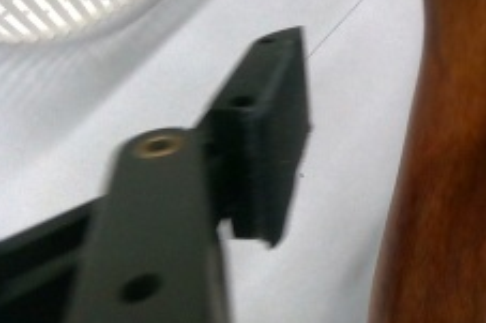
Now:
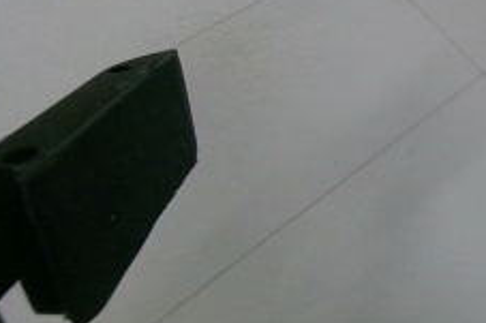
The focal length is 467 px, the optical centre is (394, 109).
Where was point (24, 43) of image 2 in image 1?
out of view
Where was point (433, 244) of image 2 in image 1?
out of view
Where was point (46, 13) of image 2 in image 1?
out of view
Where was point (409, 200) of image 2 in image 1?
out of view
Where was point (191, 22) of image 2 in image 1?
out of view
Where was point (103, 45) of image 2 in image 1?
out of view
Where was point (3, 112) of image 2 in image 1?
out of view
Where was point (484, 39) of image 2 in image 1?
out of view
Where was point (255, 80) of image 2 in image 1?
out of view
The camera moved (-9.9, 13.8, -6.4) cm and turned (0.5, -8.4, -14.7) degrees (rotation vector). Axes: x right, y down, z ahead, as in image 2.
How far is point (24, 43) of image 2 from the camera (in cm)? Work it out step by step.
Same point in image 1: out of view, so can't triangulate
Depth by eye ≈ 19.5 cm
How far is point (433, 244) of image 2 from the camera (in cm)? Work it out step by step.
Same point in image 1: out of view, so can't triangulate
Depth by eye ≈ 17.9 cm
